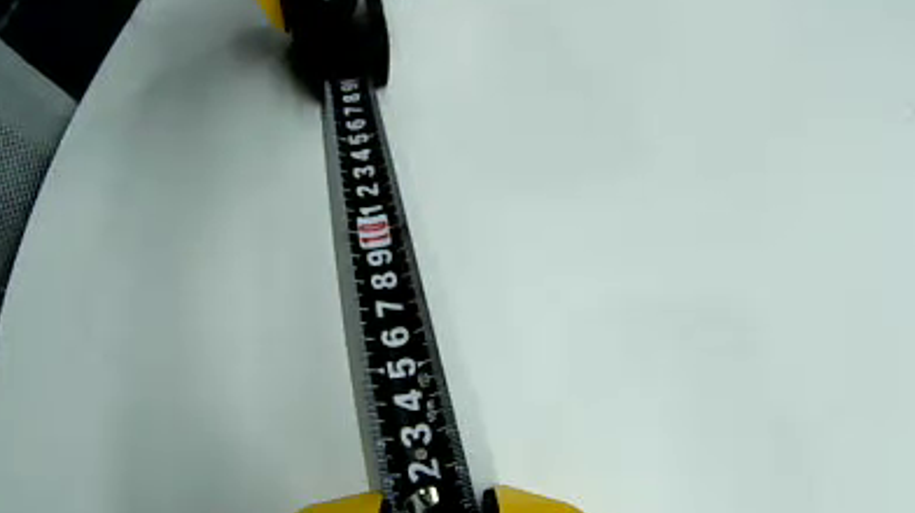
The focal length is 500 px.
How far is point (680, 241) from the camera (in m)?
0.168
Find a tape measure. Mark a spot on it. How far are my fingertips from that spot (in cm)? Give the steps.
Where the fingertips would meet: pixel (454, 475), depth ≈ 12.5 cm
Tape measure: pixel (416, 458), depth ≈ 12.2 cm
Forward = object depth - fingertip depth = 12.2 - 12.5 = -0.3 cm
Right of the fingertips ≈ -1.0 cm
Down from the fingertips ≈ -0.7 cm
Total distance = sqrt(forward^2 + right^2 + down^2) = sqrt((-0.3)^2 + (-1.0)^2 + (-0.7)^2) = 1.3 cm
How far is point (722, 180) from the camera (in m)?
0.183
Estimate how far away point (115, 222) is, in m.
0.201
